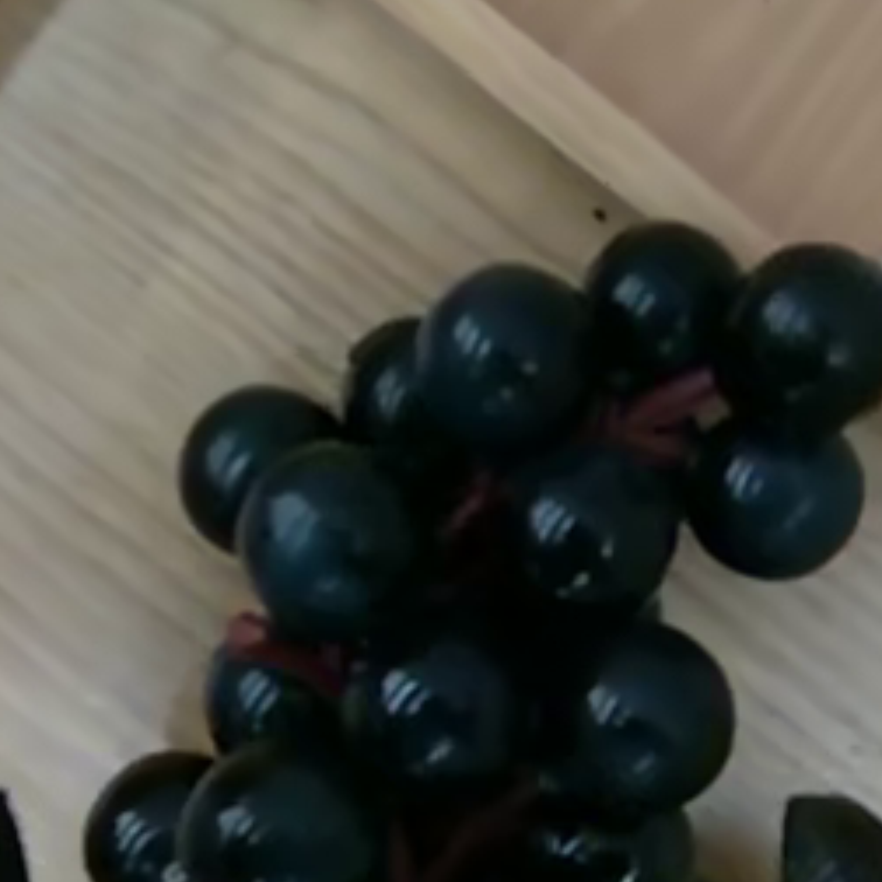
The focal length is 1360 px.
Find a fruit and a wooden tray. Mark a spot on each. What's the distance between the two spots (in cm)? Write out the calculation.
Fruit: at (250, 428), depth ≈ 15.5 cm
Wooden tray: at (141, 124), depth ≈ 17.7 cm
Difference in the image plane ≈ 4.5 cm
Depth difference = 17.7 - 15.5 = 2.2 cm
Distance = √(difference in the image plane² + depth difference²) = √(4.5² + 2.2²) = 5.0 cm
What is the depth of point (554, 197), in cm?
18.0
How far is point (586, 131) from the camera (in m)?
0.166
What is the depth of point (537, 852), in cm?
14.9
